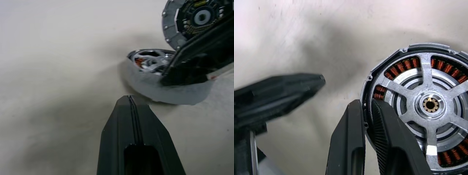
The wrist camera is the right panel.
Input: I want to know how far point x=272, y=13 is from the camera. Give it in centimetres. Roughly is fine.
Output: 21 centimetres or so.
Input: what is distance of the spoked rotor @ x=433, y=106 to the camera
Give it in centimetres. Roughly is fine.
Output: About 9 centimetres.
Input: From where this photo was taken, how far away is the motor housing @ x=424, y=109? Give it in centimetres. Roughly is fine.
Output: Depth: 9 centimetres.
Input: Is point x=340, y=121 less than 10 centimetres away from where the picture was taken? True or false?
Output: true
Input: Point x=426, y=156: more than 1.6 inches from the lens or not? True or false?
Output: true
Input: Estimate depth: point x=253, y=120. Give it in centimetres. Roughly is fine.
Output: Roughly 10 centimetres from the viewpoint.
